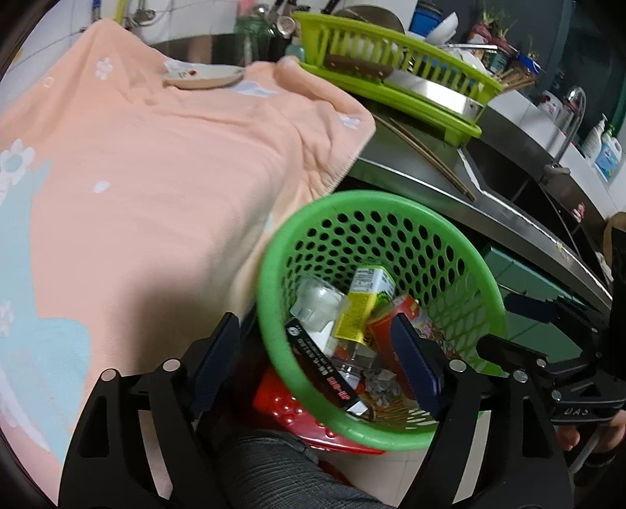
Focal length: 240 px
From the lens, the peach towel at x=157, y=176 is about 18.0 cm away.
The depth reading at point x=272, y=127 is 23.7 cm.
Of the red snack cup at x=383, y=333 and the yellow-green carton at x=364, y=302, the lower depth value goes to the red snack cup.
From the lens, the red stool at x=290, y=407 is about 33.2 cm away.
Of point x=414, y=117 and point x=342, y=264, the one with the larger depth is point x=414, y=117.
